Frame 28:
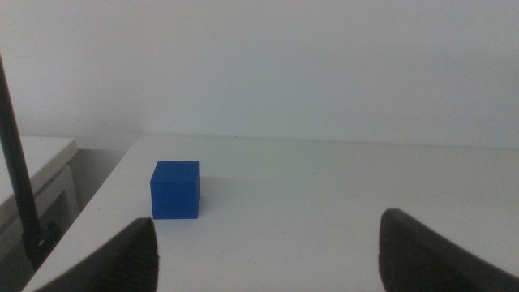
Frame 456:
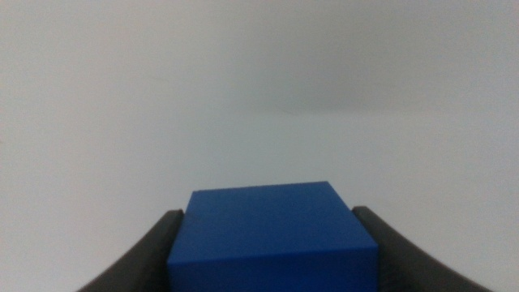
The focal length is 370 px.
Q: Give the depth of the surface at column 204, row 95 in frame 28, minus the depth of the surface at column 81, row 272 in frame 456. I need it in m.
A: 0.394 meters
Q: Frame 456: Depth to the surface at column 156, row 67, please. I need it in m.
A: approximately 0.214 meters
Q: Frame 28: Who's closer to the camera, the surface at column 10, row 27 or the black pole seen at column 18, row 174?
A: the black pole seen at column 18, row 174
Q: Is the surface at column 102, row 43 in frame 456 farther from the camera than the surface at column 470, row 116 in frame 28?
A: no
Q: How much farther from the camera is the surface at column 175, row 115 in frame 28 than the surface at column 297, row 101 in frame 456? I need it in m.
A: 0.426 meters
